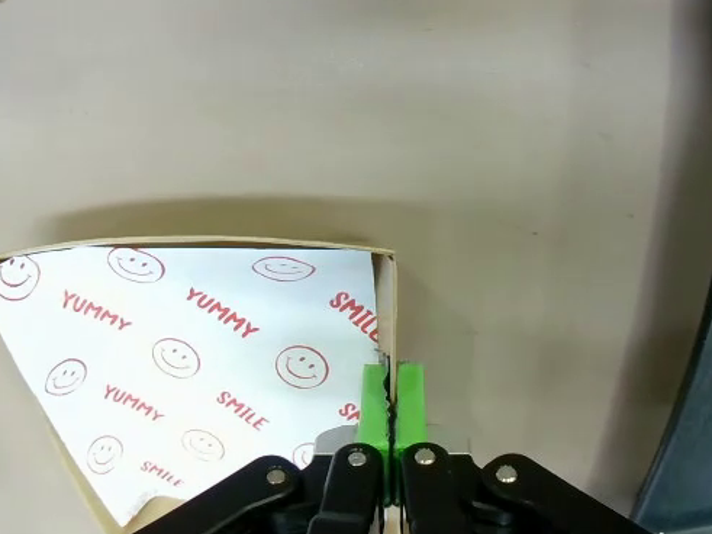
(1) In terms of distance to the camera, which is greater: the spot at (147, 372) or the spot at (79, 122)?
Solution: the spot at (147, 372)
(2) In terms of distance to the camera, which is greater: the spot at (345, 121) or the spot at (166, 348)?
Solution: the spot at (166, 348)
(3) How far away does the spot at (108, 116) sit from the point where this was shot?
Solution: around 5.8 inches
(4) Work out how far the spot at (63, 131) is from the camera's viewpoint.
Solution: around 6.0 inches
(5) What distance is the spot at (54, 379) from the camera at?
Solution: around 6.3 inches
